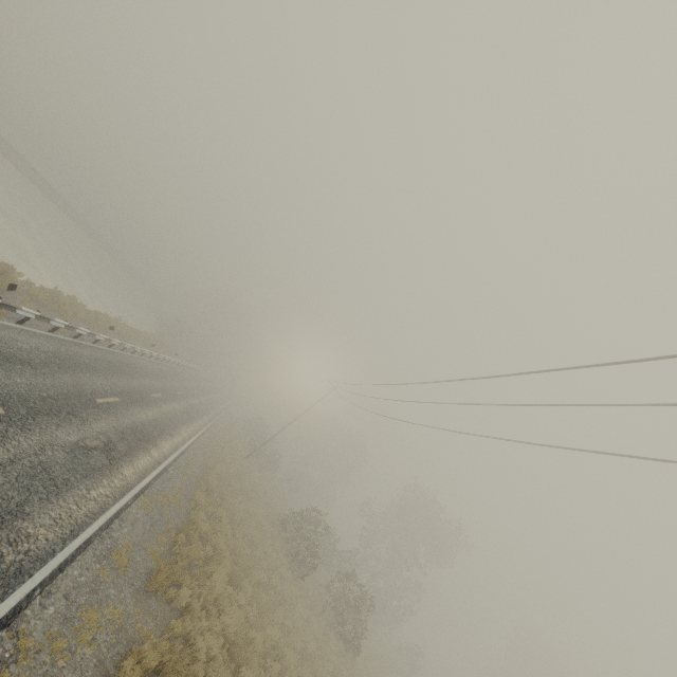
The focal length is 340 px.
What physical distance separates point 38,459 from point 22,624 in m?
3.79

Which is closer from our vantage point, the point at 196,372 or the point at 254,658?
the point at 254,658

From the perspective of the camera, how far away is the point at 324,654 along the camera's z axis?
1602 centimetres

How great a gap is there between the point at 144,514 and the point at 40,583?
5210 millimetres

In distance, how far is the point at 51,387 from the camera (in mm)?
11023

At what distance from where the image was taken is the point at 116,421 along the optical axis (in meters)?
13.6

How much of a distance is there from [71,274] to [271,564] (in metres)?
27.5

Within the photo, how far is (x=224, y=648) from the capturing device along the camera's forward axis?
32.2 feet

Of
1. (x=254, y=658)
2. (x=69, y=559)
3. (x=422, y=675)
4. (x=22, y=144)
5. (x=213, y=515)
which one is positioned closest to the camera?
(x=69, y=559)

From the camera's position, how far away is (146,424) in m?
16.3

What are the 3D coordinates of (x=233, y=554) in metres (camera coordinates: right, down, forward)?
(-4.64, 9.55, 14.94)

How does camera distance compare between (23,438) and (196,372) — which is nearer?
(23,438)

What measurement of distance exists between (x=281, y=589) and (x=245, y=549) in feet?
9.99

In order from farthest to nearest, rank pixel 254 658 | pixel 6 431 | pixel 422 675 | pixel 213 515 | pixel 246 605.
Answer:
1. pixel 422 675
2. pixel 213 515
3. pixel 246 605
4. pixel 254 658
5. pixel 6 431

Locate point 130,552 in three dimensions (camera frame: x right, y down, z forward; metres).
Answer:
(-5.68, 5.85, 9.24)

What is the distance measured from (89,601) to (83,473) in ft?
11.5

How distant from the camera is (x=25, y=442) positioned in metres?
8.23

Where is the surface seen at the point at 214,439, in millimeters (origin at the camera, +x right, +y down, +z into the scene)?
(-10620, 8631, 28922)

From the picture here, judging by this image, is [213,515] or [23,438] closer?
[23,438]
